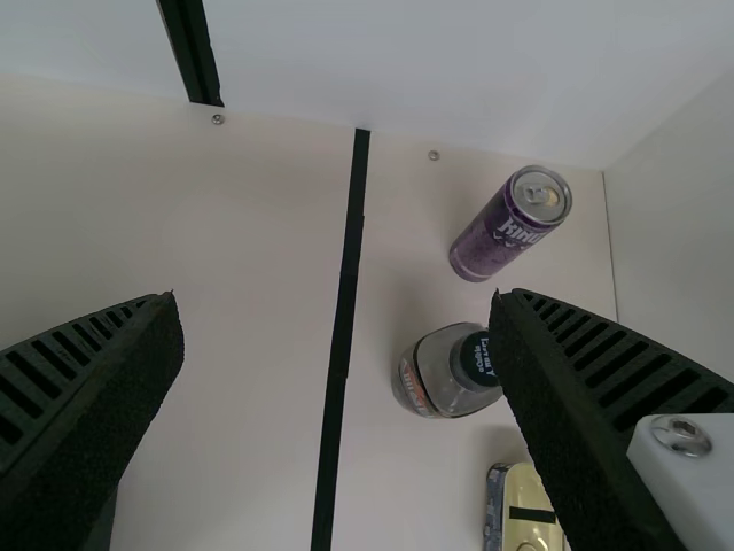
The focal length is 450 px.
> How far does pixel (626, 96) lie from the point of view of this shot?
~459 mm.
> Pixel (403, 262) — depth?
~493 mm.
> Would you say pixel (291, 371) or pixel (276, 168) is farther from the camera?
Pixel (276, 168).
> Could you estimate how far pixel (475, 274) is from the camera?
~479 mm.
